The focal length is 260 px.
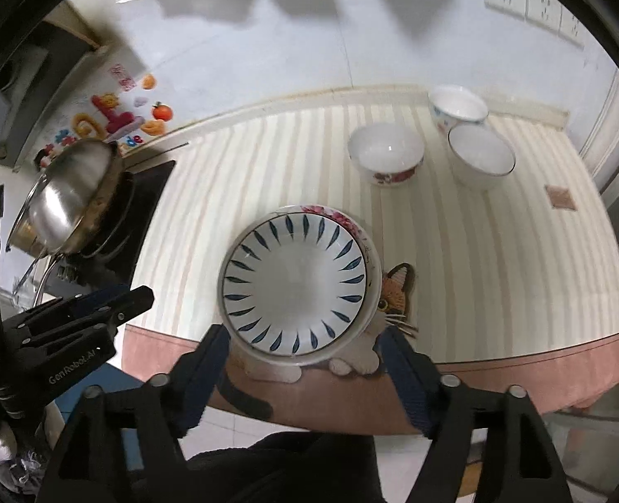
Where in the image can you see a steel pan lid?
(70,196)

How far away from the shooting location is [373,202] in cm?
36.6

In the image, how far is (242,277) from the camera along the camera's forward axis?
12.93 inches

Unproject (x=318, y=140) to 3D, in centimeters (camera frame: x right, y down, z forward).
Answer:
(1.8, -20.7, 44.5)

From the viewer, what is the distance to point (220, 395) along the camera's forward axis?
0.301m

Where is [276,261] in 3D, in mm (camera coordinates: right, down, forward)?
(-45, 13, 344)

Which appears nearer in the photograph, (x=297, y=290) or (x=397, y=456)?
(x=297, y=290)

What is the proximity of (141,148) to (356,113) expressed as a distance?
591mm

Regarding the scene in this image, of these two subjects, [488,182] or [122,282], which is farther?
[122,282]

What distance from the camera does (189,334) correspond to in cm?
35.1

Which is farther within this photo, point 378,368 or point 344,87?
point 344,87

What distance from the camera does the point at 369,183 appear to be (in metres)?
0.381

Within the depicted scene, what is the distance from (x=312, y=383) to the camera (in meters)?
0.283

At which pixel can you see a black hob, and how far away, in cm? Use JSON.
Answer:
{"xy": [139, 212], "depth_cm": 50.3}

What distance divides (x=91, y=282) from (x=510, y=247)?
33.66 inches

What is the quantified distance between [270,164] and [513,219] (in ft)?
1.398

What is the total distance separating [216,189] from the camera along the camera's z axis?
0.459 m

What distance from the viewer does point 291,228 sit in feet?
1.126

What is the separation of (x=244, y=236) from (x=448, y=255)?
10.98 inches
